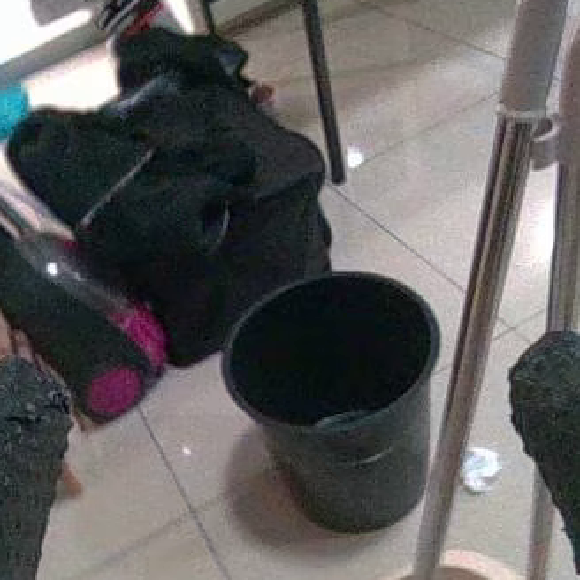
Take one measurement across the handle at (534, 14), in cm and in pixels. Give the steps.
True span ≈ 2.0 cm
Edge pixels: (516, 11), (565, 19)
Span in pixels = sqrt((565 - 516)^2 + (19 - 11)^2) = 50 px
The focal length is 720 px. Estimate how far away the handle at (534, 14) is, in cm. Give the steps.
Depth = focal length * true span / span in pixels = 720 * 2.0 / 50 = 28.8 cm
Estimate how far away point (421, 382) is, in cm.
79.3
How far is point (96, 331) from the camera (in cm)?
108.9
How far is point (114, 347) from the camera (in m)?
1.112
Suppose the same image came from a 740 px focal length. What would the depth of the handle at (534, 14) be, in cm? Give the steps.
Depth = focal length * true span / span in pixels = 740 * 2.0 / 50 = 29.6 cm
